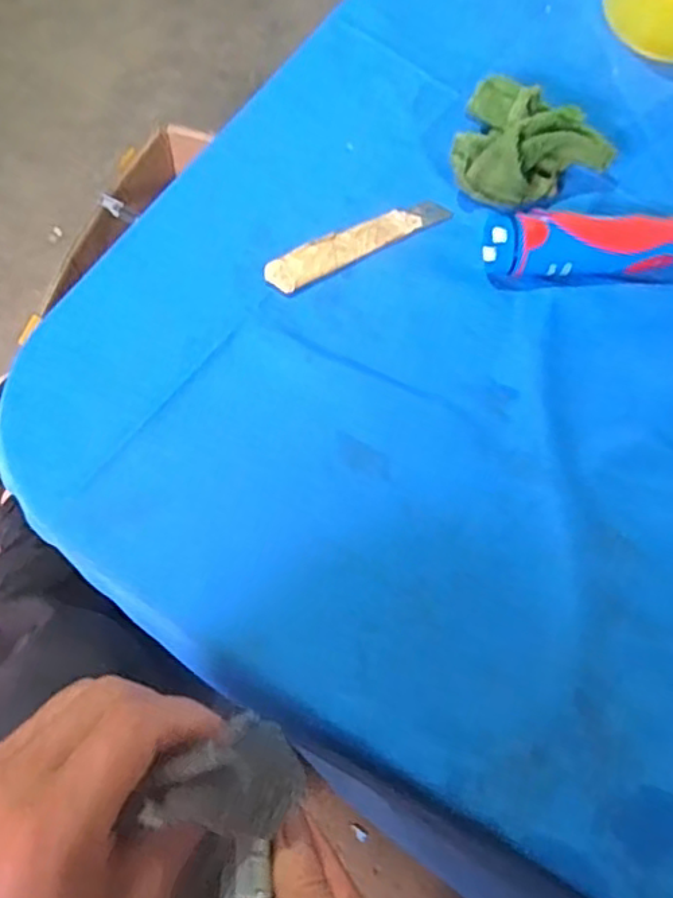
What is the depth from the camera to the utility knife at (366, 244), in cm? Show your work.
Edge pixels: (269, 285), (435, 204)
True size across the view ~ 11.0 cm
Size in pixels = sqrt((435 - 269)**2 + (285 - 204)**2) = 185 px
Focal length ~ 760 px
Depth = focal length * true size / size in pixels = 760 * 11.0 / 185 = 45.2 cm
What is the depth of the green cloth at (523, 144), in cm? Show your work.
Edge pixels: (451, 149), (615, 150)
True size across the view ~ 9.9 cm
Size in pixels = sqrt((615 - 451)**2 + (150 - 149)**2) = 164 px
Depth = focal length * true size / size in pixels = 760 * 9.9 / 164 = 45.9 cm
